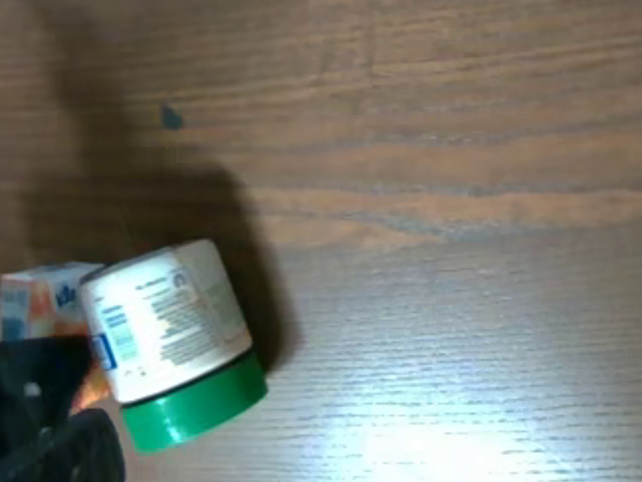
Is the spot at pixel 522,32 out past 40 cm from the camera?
no

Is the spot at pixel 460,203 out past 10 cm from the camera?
yes

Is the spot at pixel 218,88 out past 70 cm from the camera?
no

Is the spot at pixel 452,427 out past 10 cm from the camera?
yes

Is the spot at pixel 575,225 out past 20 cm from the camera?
yes

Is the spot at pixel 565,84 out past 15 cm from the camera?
yes

